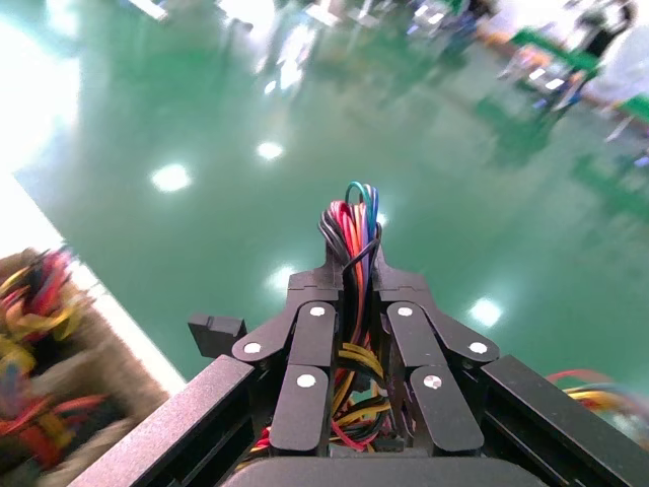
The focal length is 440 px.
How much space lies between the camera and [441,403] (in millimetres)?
81

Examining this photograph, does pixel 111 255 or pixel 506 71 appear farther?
pixel 506 71

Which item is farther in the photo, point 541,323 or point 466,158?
point 466,158

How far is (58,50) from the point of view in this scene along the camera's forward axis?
7.135 feet

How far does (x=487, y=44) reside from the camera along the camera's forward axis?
174.78 inches

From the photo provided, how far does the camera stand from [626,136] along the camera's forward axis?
3796 millimetres

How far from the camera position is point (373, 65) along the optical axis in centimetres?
342.7

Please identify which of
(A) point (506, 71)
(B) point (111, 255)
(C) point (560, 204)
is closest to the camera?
(B) point (111, 255)

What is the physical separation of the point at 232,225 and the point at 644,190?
320.0cm

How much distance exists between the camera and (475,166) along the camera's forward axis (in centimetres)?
268.1

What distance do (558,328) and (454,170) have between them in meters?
1.092

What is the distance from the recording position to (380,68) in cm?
342.0

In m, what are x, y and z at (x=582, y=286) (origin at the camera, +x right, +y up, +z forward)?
(1.241, -0.208, 2.112)

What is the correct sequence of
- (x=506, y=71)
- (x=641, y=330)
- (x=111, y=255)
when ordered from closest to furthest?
(x=111, y=255), (x=641, y=330), (x=506, y=71)

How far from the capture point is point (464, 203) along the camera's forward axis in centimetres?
233.2

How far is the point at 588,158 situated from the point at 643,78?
3.578 ft

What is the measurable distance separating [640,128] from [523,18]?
1.467 m

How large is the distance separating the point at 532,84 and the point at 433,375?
4.846 metres

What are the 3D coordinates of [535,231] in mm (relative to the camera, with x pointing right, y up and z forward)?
(1123, 61, 2342)

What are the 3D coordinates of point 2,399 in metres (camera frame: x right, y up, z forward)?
(-0.194, -0.094, 0.262)

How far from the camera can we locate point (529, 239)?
89.18 inches

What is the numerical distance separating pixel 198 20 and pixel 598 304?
293.6cm
